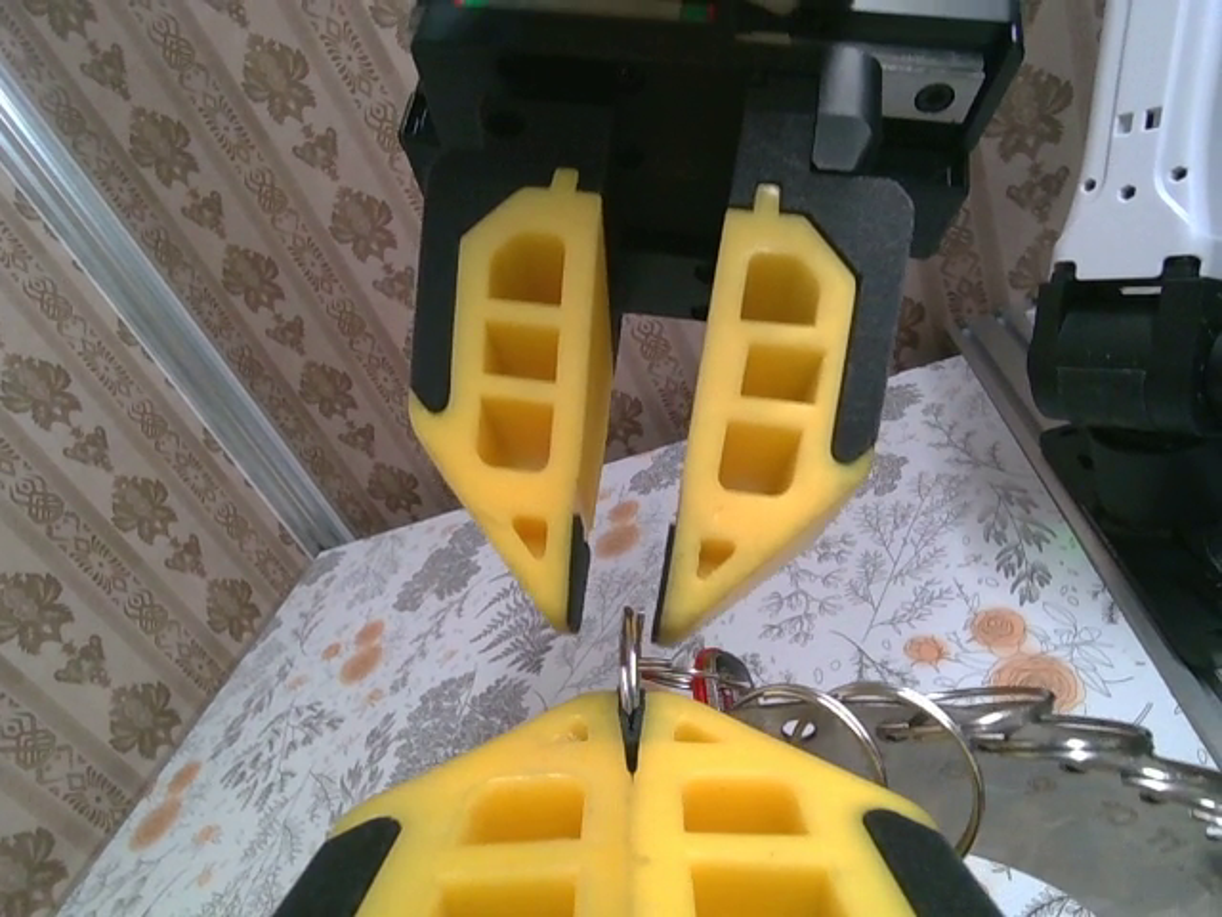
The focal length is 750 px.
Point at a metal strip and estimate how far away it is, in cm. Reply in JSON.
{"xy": [41, 163], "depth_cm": 68.7}
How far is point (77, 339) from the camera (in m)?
0.70
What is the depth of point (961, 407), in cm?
56.6
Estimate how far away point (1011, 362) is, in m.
0.58
